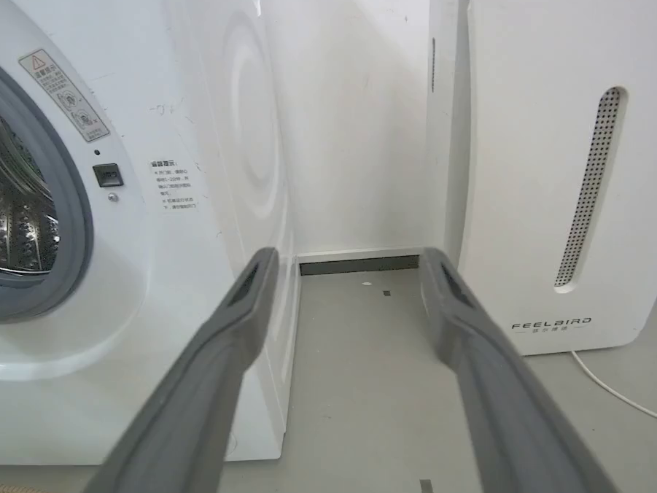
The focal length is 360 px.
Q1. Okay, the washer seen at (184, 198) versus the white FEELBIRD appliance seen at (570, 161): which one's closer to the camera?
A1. washer

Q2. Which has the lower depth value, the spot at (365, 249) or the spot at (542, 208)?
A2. spot at (542, 208)

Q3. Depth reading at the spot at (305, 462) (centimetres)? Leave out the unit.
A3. 57

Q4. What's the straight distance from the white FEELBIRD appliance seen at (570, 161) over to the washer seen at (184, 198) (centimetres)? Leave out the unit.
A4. 48

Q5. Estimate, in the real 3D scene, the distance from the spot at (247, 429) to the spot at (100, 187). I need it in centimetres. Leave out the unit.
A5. 37

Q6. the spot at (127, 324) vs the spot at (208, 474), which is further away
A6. spot at (127, 324)

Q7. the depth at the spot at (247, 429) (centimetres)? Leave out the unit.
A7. 51

